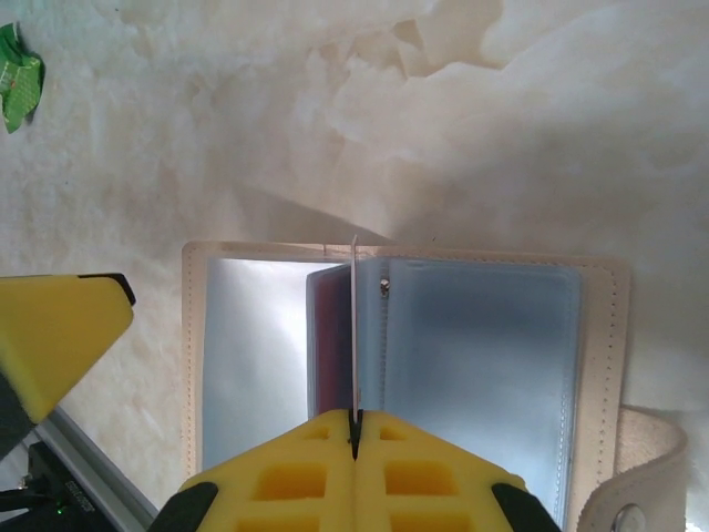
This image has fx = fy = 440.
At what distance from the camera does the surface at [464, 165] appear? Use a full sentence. The range from the camera to the surface at [464, 165] is 14.5 centimeters.
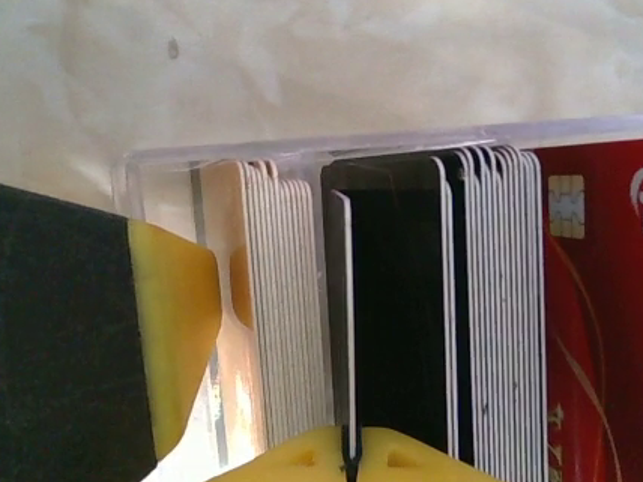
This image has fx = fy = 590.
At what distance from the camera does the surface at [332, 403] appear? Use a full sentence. The range from the camera to the surface at [332, 403] is 10.0 centimeters.
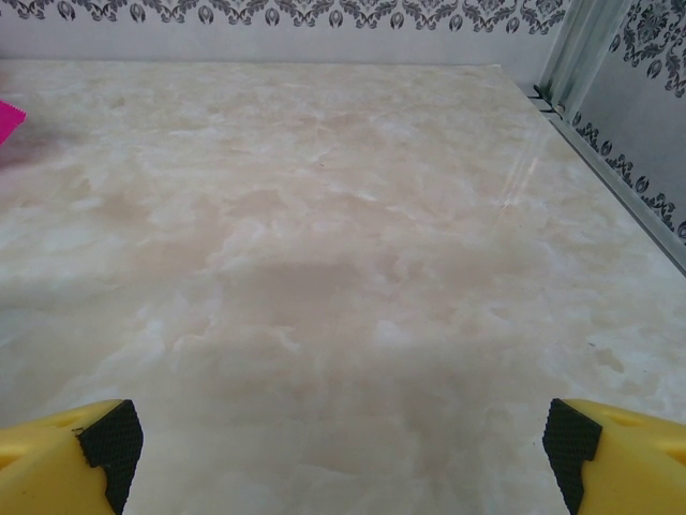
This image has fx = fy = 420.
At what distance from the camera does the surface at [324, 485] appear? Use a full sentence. The range from the camera to the surface at [324, 485] is 16.1 centimeters.
